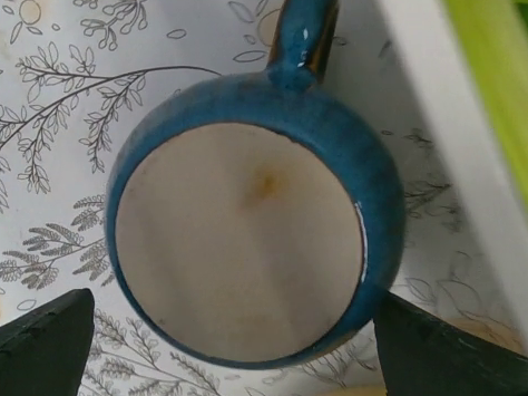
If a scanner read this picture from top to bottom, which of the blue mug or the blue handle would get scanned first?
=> the blue handle
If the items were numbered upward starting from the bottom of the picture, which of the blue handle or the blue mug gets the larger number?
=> the blue handle
